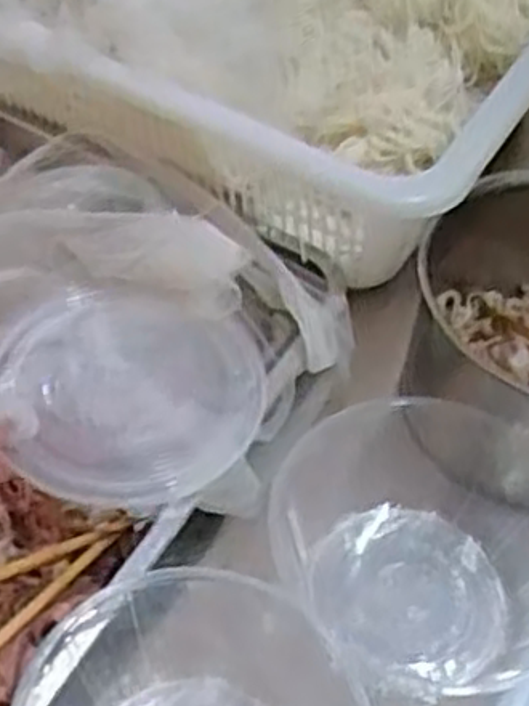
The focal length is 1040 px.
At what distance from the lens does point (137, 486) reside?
0.55 meters

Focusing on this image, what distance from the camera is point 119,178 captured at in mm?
680

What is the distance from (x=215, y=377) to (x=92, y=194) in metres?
0.15

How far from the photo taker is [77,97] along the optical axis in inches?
28.01

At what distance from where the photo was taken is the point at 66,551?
0.56m

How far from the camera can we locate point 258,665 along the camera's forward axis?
1.837 ft

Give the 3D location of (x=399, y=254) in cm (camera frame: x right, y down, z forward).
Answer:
(8.8, -6.5, 68.7)

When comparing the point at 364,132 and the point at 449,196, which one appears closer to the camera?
the point at 449,196

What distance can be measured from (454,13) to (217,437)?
390mm

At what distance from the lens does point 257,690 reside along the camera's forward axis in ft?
1.81

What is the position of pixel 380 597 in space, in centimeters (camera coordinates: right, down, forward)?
(6.5, 13.8, 59.8)

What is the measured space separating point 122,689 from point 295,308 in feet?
0.81

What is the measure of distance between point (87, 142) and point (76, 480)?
293 mm

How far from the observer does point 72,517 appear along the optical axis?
600 mm

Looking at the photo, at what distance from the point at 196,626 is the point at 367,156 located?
32.8 centimetres

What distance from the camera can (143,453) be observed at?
574 mm

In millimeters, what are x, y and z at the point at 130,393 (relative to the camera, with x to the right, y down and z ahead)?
(-78, 24, 601)

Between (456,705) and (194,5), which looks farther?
(194,5)

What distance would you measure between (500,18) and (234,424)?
1.270 feet

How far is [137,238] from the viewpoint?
0.64 meters
